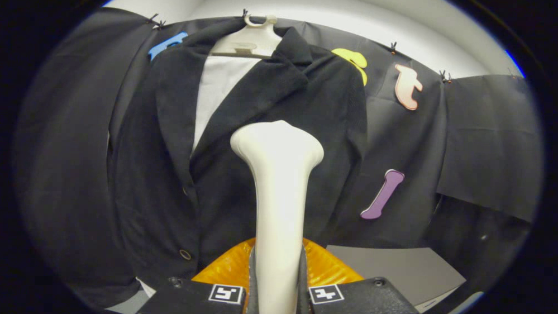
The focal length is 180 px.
[request] From this vantage point, how far off is the spot at [168, 236]? In centimetres, please. Answer in JSON.
[reply] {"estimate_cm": 19.8}
[request] What is the distance between the camera and the garment steamer seen at [277, 209]? In centimetres, please. Answer in JSON.
[reply] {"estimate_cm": 11.4}
[request] The spot at [311, 90] nearer to the lens than the spot at [391, 74]? Answer in JSON.
[reply] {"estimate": true}
[request] Tell me how far into the scene the hanging jacket seen at [231, 168] sits, measured from the camera. In centimetres, please. Answer in JSON.
[reply] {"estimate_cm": 21.3}
[request] Depth to the spot at [323, 171], please. In centimetres, please. Answer in JSON.
[reply] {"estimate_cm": 22.1}
[request] From the camera, how far is the spot at [180, 90]? In centimetres, please. Answer in JSON.
[reply] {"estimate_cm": 22.0}
